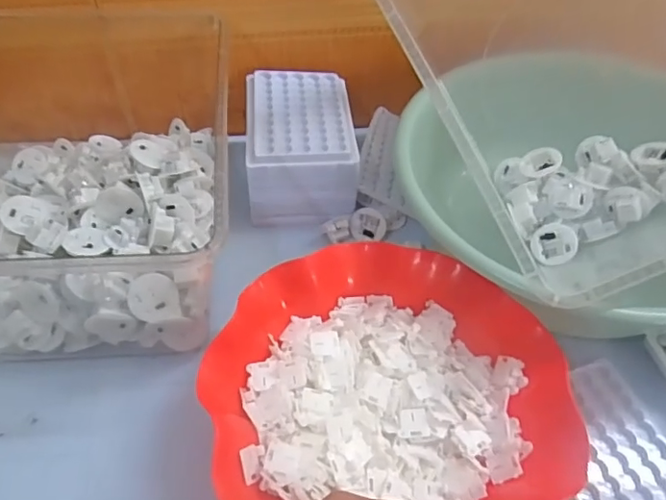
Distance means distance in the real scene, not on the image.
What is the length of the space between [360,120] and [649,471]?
0.399 meters

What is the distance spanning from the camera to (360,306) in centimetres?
41.1

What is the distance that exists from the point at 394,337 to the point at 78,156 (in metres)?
0.350

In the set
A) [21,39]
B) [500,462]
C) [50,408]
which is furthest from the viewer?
[21,39]

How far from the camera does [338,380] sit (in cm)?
36.6

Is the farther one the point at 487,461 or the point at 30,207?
the point at 30,207

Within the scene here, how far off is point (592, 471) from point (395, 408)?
0.444 feet

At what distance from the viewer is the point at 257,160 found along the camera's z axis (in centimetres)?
45.2

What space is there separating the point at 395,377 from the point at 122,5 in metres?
0.406

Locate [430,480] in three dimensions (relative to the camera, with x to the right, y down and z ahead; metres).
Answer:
(0.060, 0.143, 0.338)

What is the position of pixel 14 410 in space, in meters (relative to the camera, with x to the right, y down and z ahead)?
(-0.226, 0.114, 0.370)

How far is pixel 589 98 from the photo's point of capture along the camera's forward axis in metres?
0.480

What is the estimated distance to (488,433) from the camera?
0.356m

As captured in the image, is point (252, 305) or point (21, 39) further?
point (21, 39)

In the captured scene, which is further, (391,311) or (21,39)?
(21,39)

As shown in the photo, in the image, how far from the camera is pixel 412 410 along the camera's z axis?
1.197ft

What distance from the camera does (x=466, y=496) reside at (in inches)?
13.02

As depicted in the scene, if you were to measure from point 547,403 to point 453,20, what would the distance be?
13.39 inches

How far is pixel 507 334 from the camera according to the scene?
1.245 ft

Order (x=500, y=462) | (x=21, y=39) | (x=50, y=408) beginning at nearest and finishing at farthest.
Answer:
(x=500, y=462) < (x=50, y=408) < (x=21, y=39)

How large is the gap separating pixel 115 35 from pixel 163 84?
0.206 ft

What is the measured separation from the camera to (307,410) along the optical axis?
1.131 ft

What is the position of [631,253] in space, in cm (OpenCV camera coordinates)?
(23.2, 0.3, 43.4)
